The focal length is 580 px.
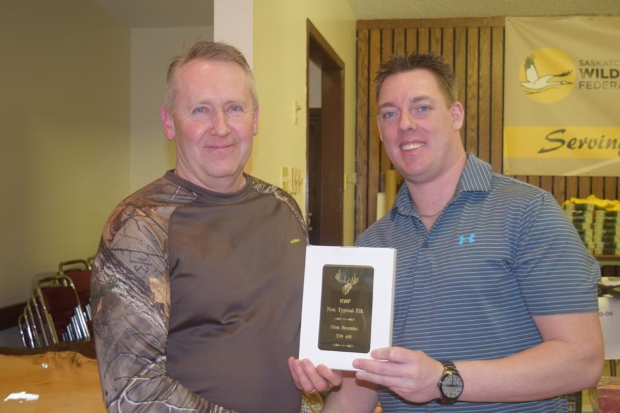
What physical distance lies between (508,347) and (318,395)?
0.68 m

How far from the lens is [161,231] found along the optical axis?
4.61 ft

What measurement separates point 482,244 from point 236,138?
27.4 inches

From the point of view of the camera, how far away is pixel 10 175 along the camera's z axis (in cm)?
473

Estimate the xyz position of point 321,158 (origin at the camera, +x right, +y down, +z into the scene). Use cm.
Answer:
(12, -50, 600)

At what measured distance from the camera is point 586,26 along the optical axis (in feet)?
20.9

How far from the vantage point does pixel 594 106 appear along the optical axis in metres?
6.39

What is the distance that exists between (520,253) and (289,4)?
8.47ft

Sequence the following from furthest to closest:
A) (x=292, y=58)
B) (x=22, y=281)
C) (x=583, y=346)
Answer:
(x=22, y=281), (x=292, y=58), (x=583, y=346)

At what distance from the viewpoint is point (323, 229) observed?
591cm

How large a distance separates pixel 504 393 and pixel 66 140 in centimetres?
512

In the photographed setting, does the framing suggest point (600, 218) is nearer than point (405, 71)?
No

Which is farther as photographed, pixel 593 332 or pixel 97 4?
pixel 97 4

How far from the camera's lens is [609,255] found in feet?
17.9

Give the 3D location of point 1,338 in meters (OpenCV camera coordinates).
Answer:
(-2.51, 1.08, 4.69)

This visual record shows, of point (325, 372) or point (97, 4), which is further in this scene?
point (97, 4)

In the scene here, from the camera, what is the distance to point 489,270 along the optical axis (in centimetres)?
142

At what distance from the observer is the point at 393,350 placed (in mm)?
1233

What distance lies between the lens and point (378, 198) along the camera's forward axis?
21.3 ft

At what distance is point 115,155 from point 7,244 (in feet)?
6.48

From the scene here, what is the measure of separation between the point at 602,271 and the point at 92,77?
235 inches

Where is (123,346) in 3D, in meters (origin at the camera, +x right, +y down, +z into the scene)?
(-0.42, 0.31, 1.29)

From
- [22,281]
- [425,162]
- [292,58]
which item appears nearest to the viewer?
[425,162]
